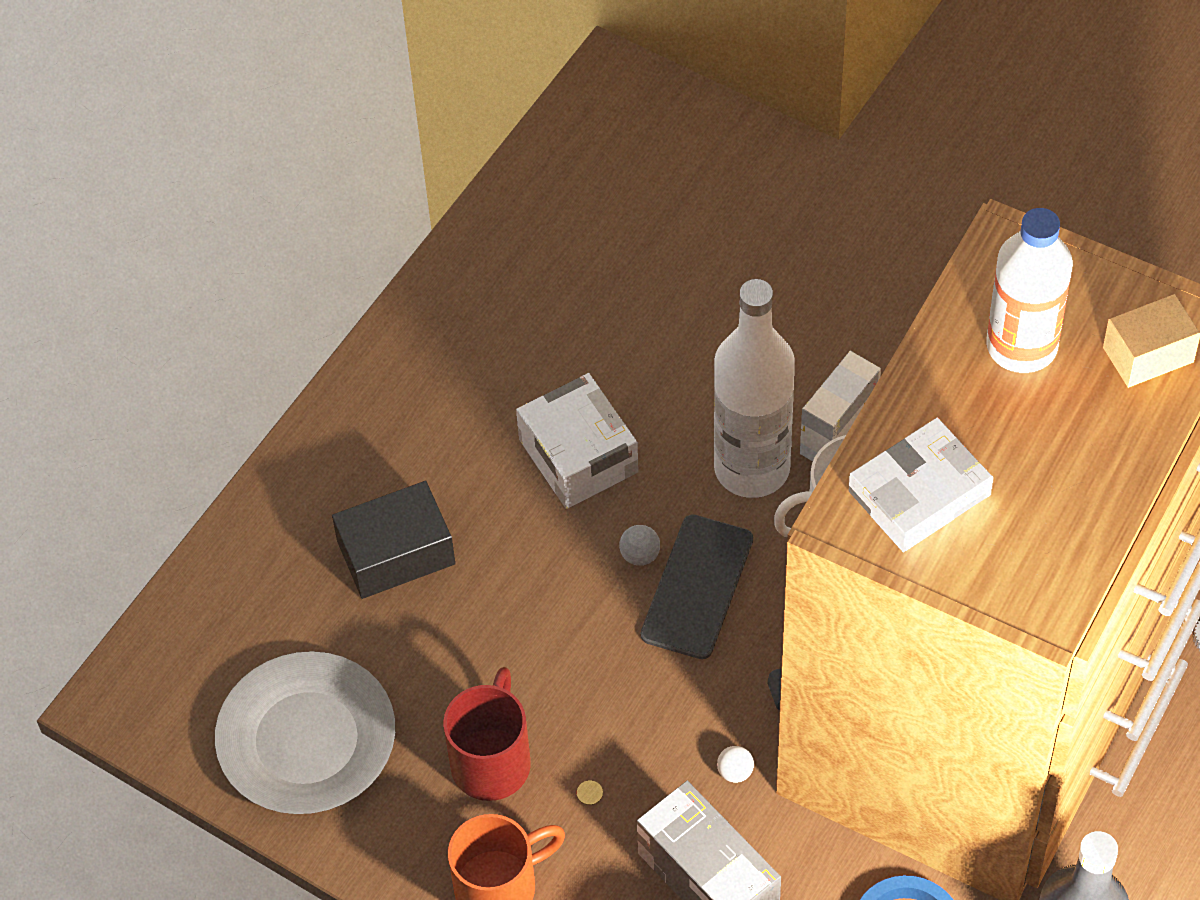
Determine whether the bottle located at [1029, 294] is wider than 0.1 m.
No.
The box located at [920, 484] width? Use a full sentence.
The real-world width of the box located at [920, 484] is close to 0.10 m.
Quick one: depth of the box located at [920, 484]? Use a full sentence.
The depth at the box located at [920, 484] is 2.46 m.
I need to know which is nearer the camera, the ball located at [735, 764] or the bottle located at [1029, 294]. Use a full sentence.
Between the ball located at [735, 764] and the bottle located at [1029, 294], the one that comes first in depth is the bottle.
